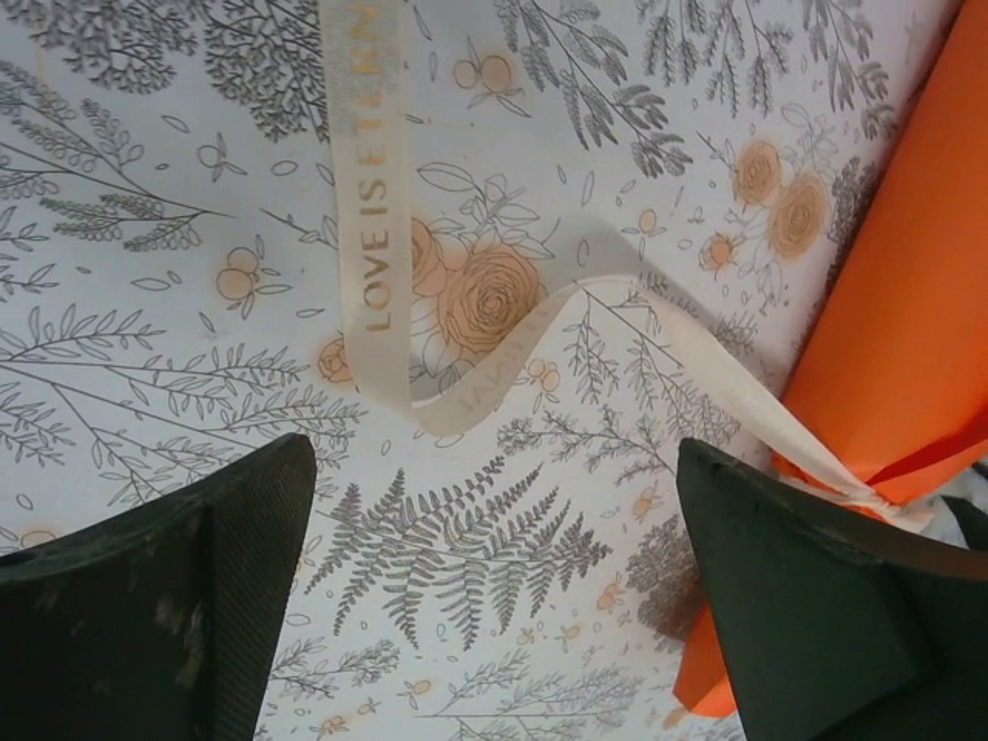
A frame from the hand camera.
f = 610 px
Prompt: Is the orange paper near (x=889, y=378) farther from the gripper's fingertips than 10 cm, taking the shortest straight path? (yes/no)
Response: yes

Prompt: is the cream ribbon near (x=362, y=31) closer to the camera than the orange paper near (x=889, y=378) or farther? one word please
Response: closer

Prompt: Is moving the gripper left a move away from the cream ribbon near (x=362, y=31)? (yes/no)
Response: no

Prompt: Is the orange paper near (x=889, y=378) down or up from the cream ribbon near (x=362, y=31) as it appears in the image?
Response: down

